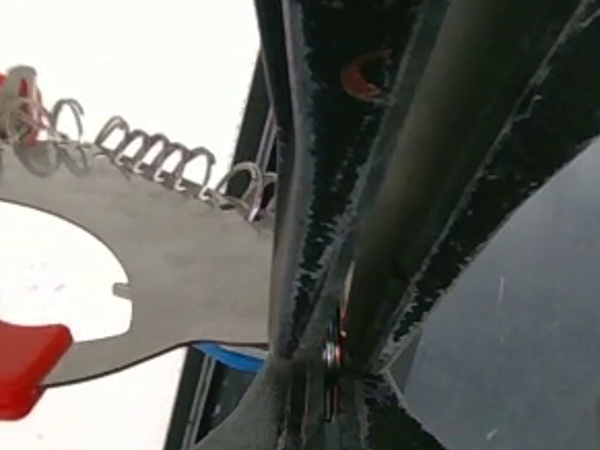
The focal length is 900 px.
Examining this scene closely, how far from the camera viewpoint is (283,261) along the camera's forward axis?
0.11 meters

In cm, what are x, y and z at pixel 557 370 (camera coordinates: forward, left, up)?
(62.1, -18.2, -10.3)

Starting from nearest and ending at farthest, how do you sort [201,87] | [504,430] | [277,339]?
[277,339]
[201,87]
[504,430]

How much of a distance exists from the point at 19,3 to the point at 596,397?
0.50m

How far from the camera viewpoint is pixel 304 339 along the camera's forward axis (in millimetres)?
120

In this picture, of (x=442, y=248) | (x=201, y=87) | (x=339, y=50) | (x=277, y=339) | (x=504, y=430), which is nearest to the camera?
(x=339, y=50)

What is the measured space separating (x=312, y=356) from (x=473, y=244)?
0.03 meters

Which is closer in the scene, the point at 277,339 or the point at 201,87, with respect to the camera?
the point at 277,339

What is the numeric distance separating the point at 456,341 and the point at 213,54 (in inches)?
9.77

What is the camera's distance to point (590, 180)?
1.954 feet

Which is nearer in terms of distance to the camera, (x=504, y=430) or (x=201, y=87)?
(x=201, y=87)

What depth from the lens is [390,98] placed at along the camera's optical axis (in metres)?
0.09

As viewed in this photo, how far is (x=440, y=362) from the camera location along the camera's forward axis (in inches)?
21.53

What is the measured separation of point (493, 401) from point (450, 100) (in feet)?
1.73

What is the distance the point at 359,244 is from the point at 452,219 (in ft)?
0.04

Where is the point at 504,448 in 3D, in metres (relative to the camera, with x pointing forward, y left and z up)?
(0.607, -0.141, -0.154)

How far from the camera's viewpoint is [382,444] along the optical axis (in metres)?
0.09

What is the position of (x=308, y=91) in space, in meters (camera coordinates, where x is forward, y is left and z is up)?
(0.084, -0.001, 0.012)

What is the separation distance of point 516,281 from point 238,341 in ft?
1.47

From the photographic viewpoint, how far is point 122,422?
1.384ft

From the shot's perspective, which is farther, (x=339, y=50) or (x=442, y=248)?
(x=442, y=248)

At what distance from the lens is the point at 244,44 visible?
1.360 feet

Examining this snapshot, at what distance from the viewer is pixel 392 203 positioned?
10.2cm
